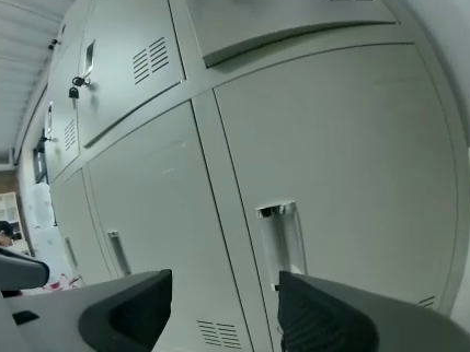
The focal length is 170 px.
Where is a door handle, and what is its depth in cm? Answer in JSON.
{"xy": [279, 221], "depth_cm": 17.0}
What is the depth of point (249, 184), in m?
0.177
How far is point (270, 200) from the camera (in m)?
0.172
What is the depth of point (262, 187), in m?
0.173
